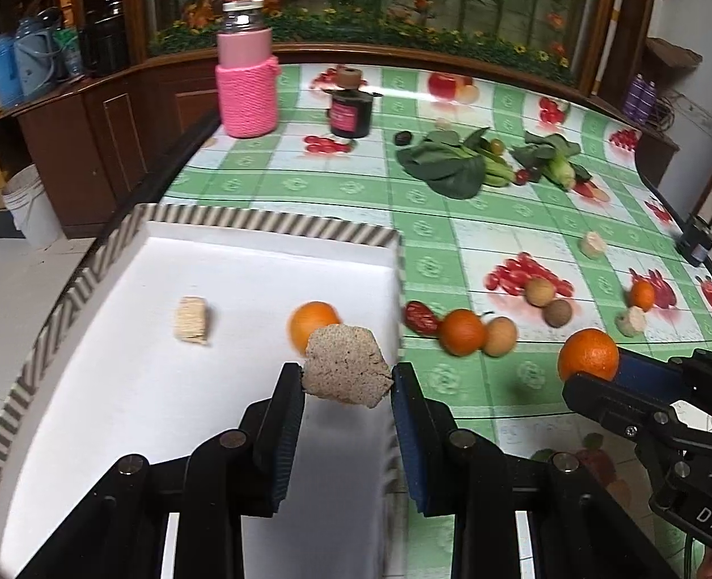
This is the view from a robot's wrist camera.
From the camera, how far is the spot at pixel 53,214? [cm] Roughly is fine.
That's 121 cm.
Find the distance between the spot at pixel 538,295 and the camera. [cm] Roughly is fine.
Depth: 25 cm.
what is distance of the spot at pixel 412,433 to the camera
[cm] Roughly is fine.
The camera is 8 cm from the spot at pixel 412,433.
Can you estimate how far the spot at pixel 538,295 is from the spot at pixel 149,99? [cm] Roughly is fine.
roughly 143 cm
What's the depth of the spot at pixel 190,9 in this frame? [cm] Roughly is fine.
Roughly 86 cm from the viewpoint.
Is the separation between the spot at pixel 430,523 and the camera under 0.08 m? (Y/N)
N.
